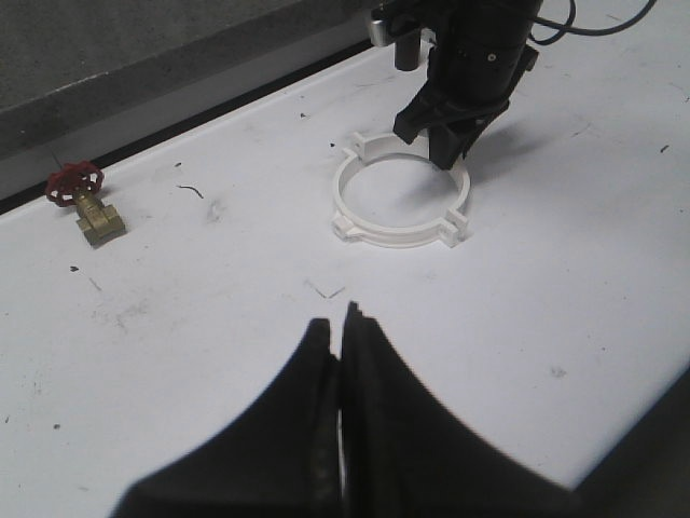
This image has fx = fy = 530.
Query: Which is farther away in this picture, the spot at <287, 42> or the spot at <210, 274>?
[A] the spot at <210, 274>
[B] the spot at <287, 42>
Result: [B]
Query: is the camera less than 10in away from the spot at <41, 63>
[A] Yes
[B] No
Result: [B]
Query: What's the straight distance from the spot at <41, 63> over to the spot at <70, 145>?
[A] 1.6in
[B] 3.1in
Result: [B]
